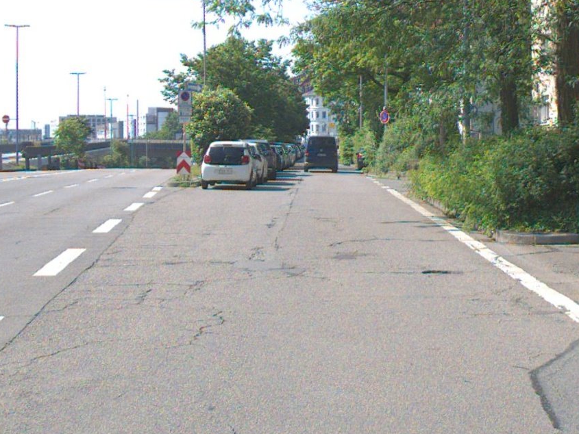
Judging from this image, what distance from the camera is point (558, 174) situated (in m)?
17.5

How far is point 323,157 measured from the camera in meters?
60.3

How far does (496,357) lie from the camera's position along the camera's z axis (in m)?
7.73

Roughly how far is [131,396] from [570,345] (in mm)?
3454

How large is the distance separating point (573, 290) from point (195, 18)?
12.8 meters

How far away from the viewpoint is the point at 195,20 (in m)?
22.3

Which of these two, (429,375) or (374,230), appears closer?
(429,375)

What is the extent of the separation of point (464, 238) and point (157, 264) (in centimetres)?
553

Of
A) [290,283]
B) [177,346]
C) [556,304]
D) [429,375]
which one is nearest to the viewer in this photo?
[429,375]

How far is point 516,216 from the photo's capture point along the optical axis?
17697 millimetres

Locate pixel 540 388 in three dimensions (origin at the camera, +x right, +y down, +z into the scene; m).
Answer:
(1.55, 1.01, 6.82)

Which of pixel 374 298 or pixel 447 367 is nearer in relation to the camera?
pixel 447 367

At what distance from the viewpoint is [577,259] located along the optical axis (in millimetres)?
14283

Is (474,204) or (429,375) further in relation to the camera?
(474,204)

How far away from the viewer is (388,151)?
51.9m

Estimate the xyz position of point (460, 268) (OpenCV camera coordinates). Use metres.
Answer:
(2.06, 0.59, 13.30)

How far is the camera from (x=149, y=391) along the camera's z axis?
6.85 metres

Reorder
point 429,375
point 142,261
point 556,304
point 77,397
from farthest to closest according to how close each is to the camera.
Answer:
point 142,261
point 556,304
point 429,375
point 77,397

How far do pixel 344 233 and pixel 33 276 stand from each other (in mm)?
6910

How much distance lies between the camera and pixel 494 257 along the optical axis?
14.4 m

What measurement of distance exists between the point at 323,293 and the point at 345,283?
739mm

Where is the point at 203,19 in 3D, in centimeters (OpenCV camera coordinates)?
(-175, -382, 2230)

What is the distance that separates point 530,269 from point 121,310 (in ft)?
17.8
